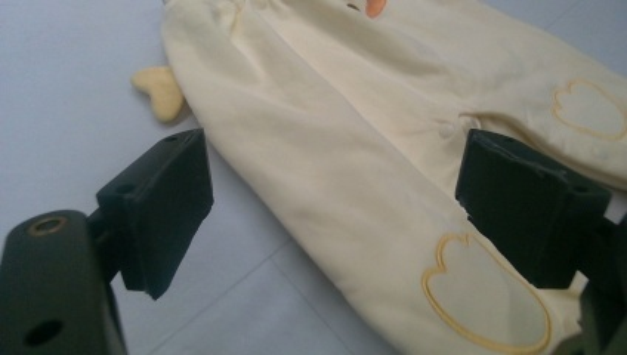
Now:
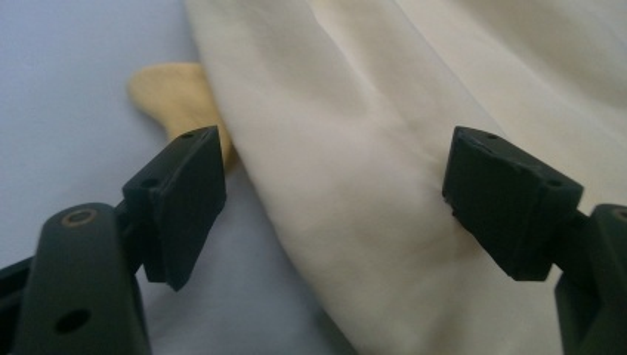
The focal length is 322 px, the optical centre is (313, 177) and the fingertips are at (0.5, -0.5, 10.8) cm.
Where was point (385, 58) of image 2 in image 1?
[272, 56]
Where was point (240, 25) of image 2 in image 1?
[192, 45]
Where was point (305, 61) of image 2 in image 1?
[226, 58]
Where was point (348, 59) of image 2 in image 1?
[251, 58]
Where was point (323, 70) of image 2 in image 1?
[236, 62]
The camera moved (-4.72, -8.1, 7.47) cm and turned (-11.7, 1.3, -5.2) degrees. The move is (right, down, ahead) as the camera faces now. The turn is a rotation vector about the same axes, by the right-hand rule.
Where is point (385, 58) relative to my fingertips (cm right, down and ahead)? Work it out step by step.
In image 1: (272, 56)
Lens distortion: small
With the camera's turn undone = (272, 56) rotated by (11.7, -1.3, 5.2) degrees = (275, -31)
Parallax in x = 275 - 385 = -110 px
Pixels from centre = 275 - 313 = -38 px
Depth = (focal length * move right - pixels from centre * move ahead) / parallax = (322 * (-4.72) - (-38) * 7.47) / (-110) = (-1519.84 - (-283.86)) / (-110) = -1235.98 / (-110) = 11.2 cm
Right of the camera = (x - centre x) * depth / focal length = (385 - 313) * 11.2 / 322 = 2.5 cm
Down from the camera = (y - centre y) * depth / focal length = (58 - 177) * 11.2 / 322 = -4.1 cm
From the fingertips = (right, down, depth) - fingertips = (2.5, -4.1, 11.2) - (0.5, -0.5, 10.8) = (2.0, -3.6, 0.4) cm
Between the fingers? no
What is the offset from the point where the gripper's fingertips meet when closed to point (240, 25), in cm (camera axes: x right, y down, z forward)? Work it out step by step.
In image 1: (192, 45)
Lens distortion: small
With the camera's turn undone = (192, 45) rotated by (11.7, -1.3, 5.2) degrees = (186, -55)
Parallax in y = -55 - 25 = -80 px
Pixels from centre = -55 - 177 = -232 px
Depth = (focal length * move down - pixels from centre * move ahead) / parallax = (322 * (-8.1) - (-232) * 7.47) / (-80) = (-2608.2 - (-1733.04)) / (-80) = -875.16 / (-80) = 10.9 cm
Right of the camera = (x - centre x) * depth / focal length = (240 - 313) * 10.9 / 322 = -2.5 cm
Down from the camera = (y - centre y) * depth / focal length = (25 - 177) * 10.9 / 322 = -5.1 cm
From the fingertips = (right, down, depth) - fingertips = (-2.5, -5.1, 10.9) - (0.5, -0.5, 10.8) = (-3.0, -4.6, 0.1) cm
Between the fingers? no
